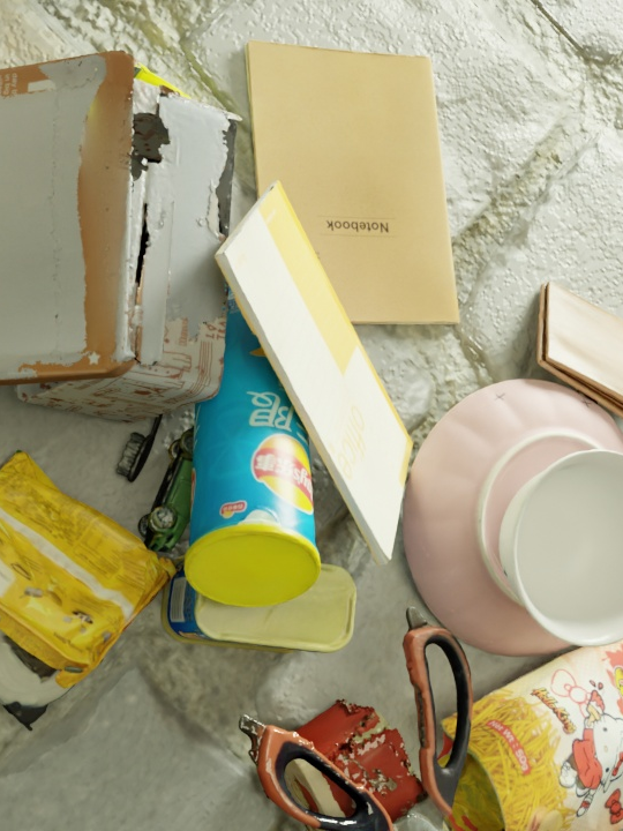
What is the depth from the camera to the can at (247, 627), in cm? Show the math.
Edge pixels: (162, 608), (355, 608)
Actual size across the line of sight: about 11.7 cm
Apparent size = 355 - 162 = 193 px
Focal length: about 1060 px
Depth = focal length * actual size / apparent size = 1060 * 11.7 / 193 = 64.3 cm
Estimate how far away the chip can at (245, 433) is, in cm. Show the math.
Edge pixels: (233, 299), (233, 606)
Actual size across the line of sight: about 18.0 cm
Apparent size = 606 - 299 = 307 px
Depth = focal length * actual size / apparent size = 1060 * 18.0 / 307 = 62.1 cm
